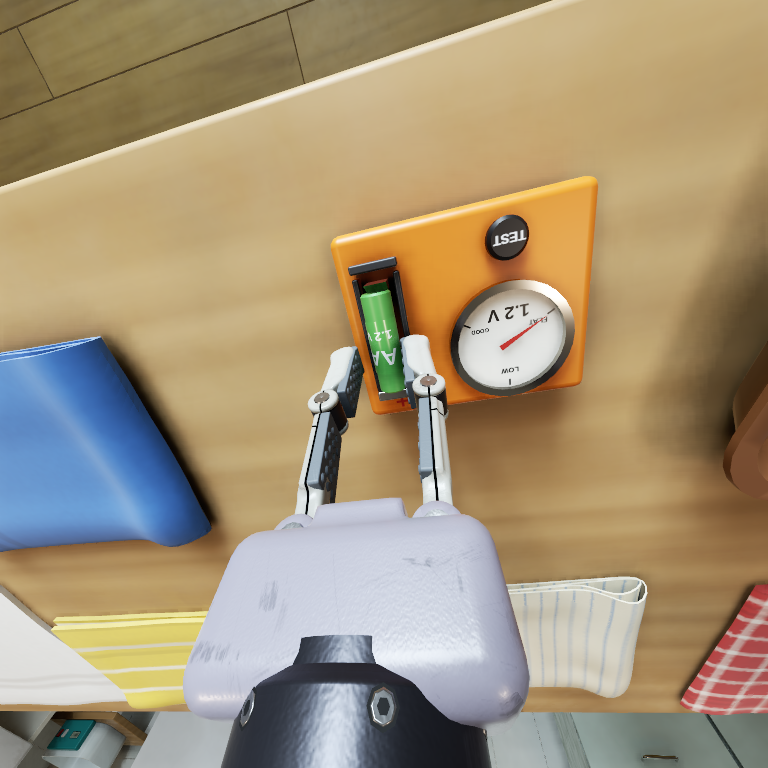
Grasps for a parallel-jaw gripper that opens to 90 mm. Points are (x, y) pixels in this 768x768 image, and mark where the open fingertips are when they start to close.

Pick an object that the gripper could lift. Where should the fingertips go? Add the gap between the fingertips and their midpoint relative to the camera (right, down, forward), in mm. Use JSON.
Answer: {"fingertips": [[450, 392], [579, 275]], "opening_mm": 82, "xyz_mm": [64, -23, 147]}

